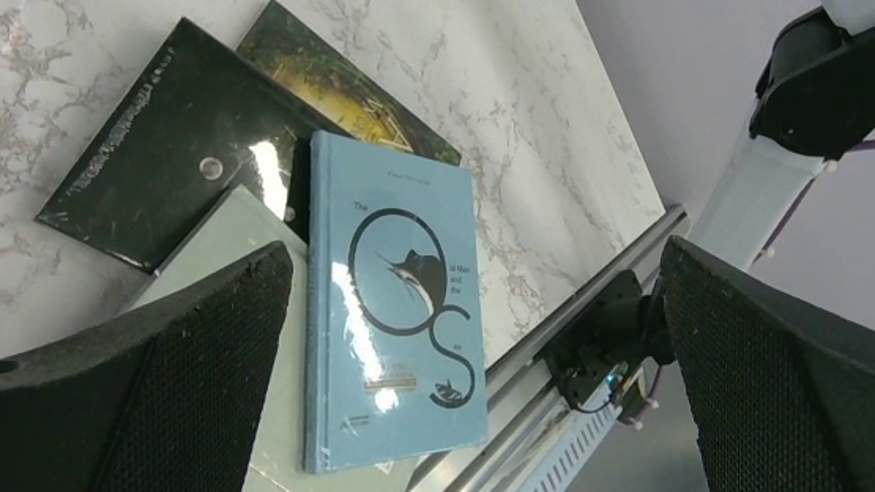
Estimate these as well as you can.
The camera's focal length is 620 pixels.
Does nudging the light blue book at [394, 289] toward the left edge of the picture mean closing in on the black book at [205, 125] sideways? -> Yes.
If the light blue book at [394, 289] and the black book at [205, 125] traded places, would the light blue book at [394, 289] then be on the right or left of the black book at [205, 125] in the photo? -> Left.
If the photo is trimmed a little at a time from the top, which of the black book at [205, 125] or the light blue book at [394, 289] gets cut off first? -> The black book.
